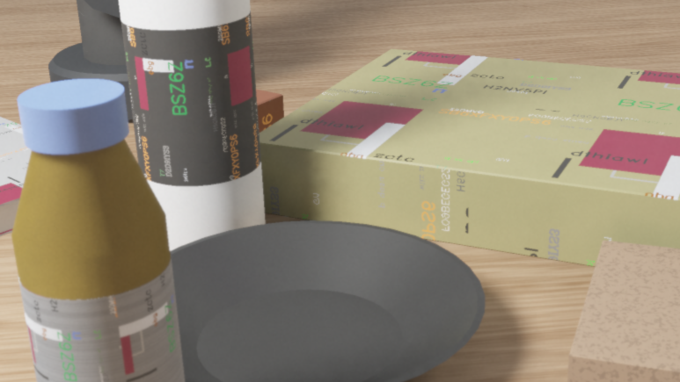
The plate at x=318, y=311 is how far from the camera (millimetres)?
443 mm
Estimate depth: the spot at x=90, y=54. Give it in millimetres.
716 mm
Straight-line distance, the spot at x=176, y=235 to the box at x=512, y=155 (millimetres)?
168 mm
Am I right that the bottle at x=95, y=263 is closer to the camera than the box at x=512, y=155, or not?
Yes
